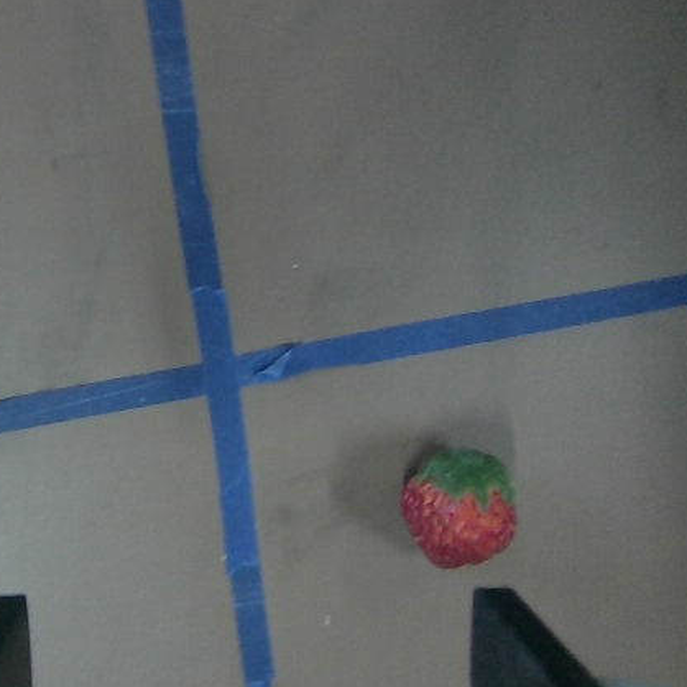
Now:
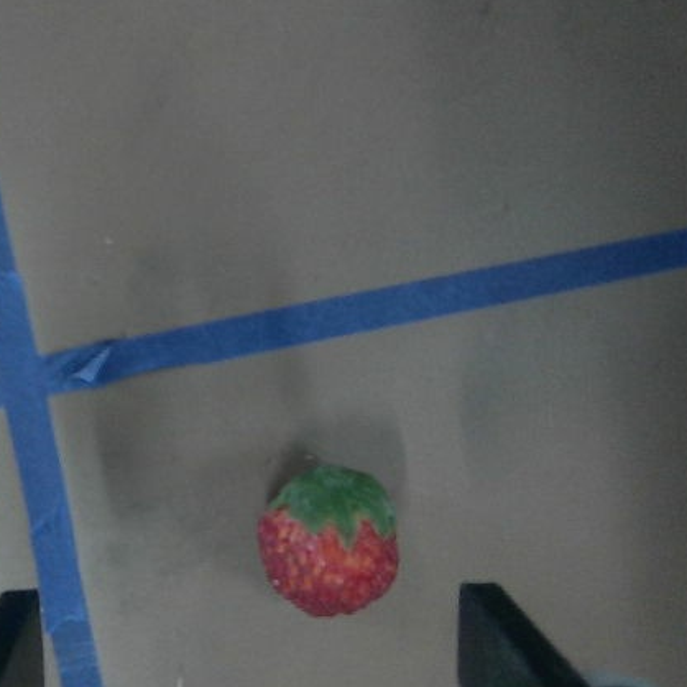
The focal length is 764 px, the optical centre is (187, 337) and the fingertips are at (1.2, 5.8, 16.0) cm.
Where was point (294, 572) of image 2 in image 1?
[438, 529]
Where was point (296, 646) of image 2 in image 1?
[422, 592]
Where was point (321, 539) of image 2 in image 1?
[462, 504]
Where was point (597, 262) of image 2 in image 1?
[674, 289]
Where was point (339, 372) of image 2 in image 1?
[467, 373]
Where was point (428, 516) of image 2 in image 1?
[529, 491]
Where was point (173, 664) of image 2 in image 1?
[323, 603]
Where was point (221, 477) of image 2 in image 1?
[369, 456]
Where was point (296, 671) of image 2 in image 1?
[422, 611]
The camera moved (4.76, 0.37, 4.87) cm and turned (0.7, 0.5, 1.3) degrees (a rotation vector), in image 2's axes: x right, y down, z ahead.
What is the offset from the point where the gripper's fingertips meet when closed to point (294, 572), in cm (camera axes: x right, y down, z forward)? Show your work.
In image 1: (438, 529)
Lens distortion: small
Without the rotation = (438, 529) rotated by (-0.7, -0.5, -1.3) degrees = (436, 533)
Shift in x = 436 - 294 = 142 px
Pixels from centre = 436 - 187 = 249 px
Depth = (focal length · move right - pixels from centre · move ahead) / shift = (764 · 4.76 - 249 · 4.87) / 142 = (3636.64 - 1212.63) / 142 = 2424.01 / 142 = 17.1 cm
Right of the camera = (x - centre x) · depth / focal length = (294 - 187) · 17.1 / 764 = 2.4 cm
Down from the camera = (y - centre y) · depth / focal length = (572 - 337) · 17.1 / 764 = 5.3 cm
From the fingertips = (right, down, depth) - fingertips = (2.4, 5.3, 17.1) - (1.2, 5.8, 16.0) = (1.2, -0.5, 1.1) cm
Between the fingers? maybe
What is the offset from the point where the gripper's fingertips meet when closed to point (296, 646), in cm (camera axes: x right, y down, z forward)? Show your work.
In image 1: (422, 592)
Lens distortion: small
Without the rotation = (422, 592) rotated by (-0.7, -0.5, -1.3) degrees = (422, 596)
Shift in x = 422 - 296 = 126 px
Pixels from centre = 422 - 187 = 235 px
Depth = (focal length · move right - pixels from centre · move ahead) / shift = (764 · 4.76 - 235 · 4.87) / 126 = (3636.64 - 1144.45) / 126 = 2492.19 / 126 = 19.8 cm
Right of the camera = (x - centre x) · depth / focal length = (296 - 187) · 19.8 / 764 = 2.8 cm
Down from the camera = (y - centre y) · depth / focal length = (646 - 337) · 19.8 / 764 = 8.0 cm
From the fingertips = (right, down, depth) - fingertips = (2.8, 8.0, 19.8) - (1.2, 5.8, 16.0) = (1.6, 2.2, 3.8) cm
Between the fingers? no
